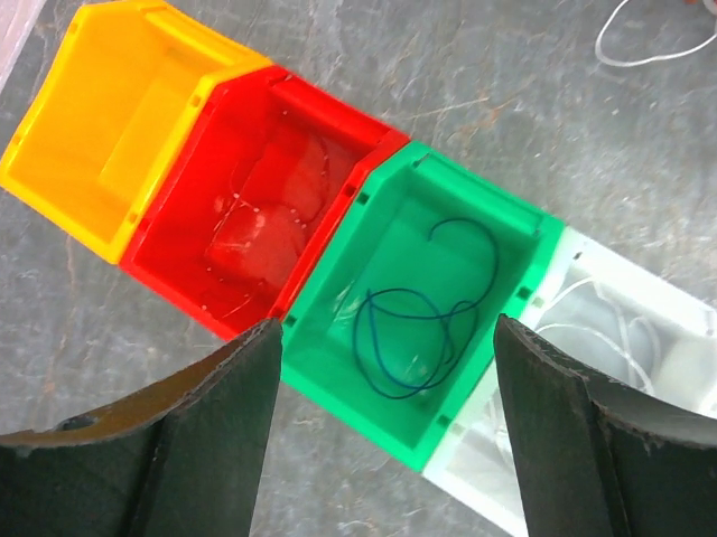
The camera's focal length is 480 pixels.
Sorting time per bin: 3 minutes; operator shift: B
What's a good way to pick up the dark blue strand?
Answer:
Pinch one loop gently and lift slowly.
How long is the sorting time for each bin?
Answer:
The sorting time is 3 minutes per bin.
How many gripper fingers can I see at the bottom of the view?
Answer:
There are two dark gripper fingers.
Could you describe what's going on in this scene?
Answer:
A row of brightly coloured plastic bins sits on a grey, speckled surface, seen from above between two dark gripper fingers. Some of the bins hold loose, cord-like strands, and another pale strand lies on the surface nearby.
which is deeper the green bin at pixel (x=472, y=192) or the point at (x=89, y=122)
Answer:
point at (x=89, y=122)
At what distance from the camera does the white bin at pixel (x=709, y=337) appear in inches?
Answer:
11.0
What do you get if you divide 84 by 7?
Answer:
84 divided by 7 is 12.
